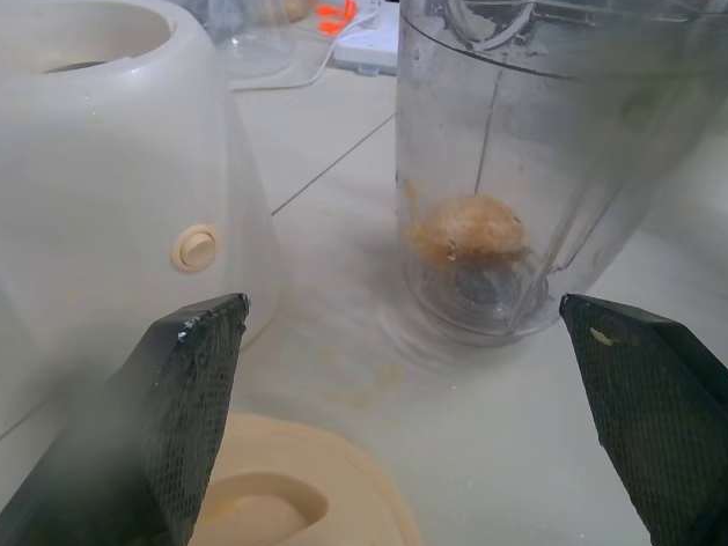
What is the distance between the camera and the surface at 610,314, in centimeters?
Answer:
about 8.2 cm
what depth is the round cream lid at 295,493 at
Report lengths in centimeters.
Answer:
about 18.0 cm
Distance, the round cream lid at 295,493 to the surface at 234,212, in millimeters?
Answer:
about 123 mm
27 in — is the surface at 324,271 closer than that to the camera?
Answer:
yes
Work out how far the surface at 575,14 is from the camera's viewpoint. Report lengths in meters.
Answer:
about 0.114 m
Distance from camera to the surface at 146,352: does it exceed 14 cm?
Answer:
no
